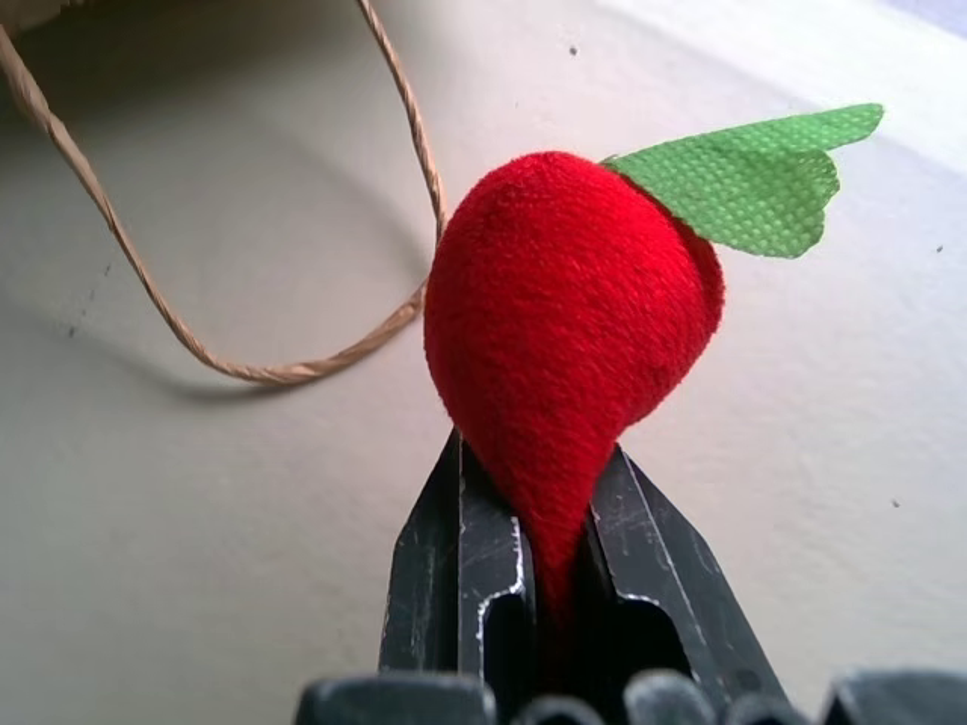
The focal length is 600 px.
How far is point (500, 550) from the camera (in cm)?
6.1
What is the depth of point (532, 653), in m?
0.061
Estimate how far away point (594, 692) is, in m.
0.065
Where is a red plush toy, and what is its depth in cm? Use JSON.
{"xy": [576, 286], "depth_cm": 6.9}
